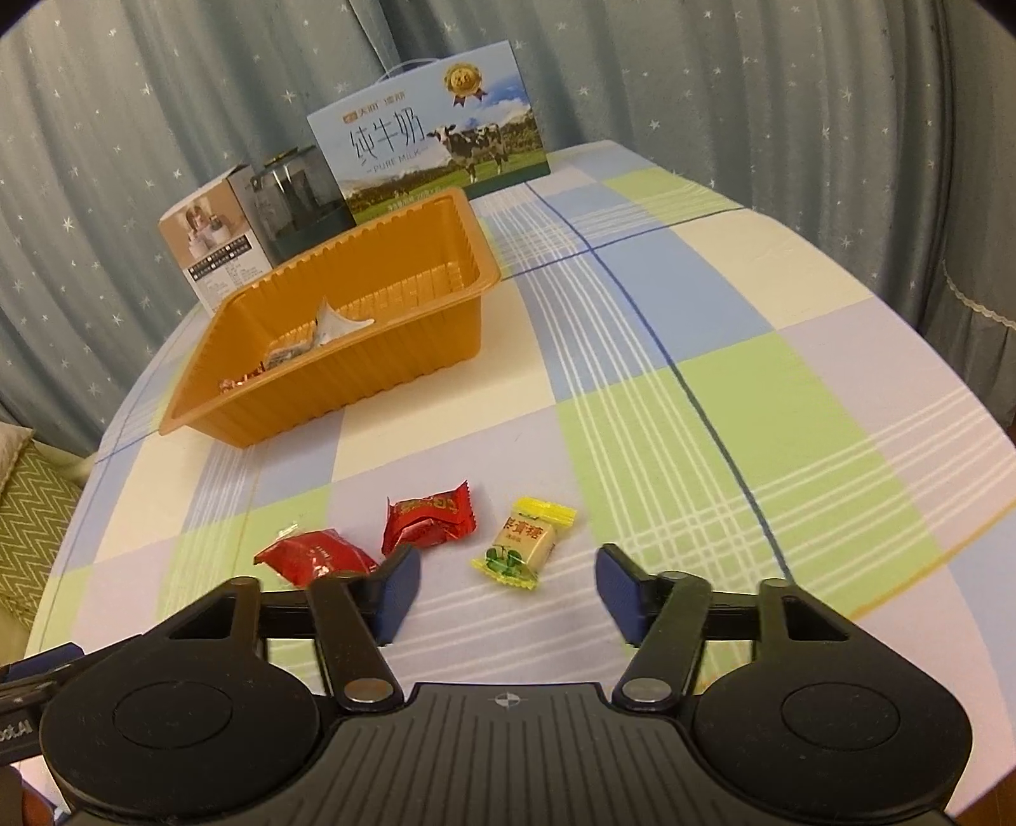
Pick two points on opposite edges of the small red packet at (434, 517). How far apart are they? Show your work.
Physical size ≈ 4.4 cm
Edges: (385, 530), (472, 508)
Size in the image = √((472 - 385)² + (530 - 508)²) = 90 px
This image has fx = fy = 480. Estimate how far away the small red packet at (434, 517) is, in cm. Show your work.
Distance from the camera = focal length × physical size / size in the image = 480 × 4.4 / 90 = 23.5 cm
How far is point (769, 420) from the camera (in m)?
0.219
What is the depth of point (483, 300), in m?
0.380
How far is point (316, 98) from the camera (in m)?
0.620
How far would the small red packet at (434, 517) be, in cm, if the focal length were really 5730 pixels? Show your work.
Distance from the camera = focal length × physical size / size in the image = 5730 × 4.4 / 90 = 280.1 cm
